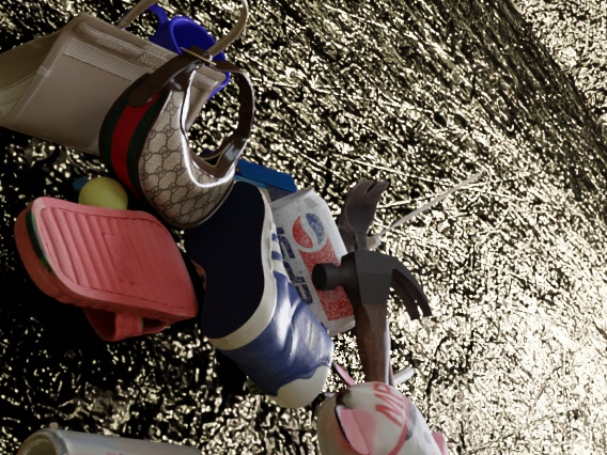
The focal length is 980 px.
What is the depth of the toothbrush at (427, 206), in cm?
112.3
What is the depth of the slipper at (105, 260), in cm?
74.8
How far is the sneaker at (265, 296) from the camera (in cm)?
86.6
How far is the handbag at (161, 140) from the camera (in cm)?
82.4
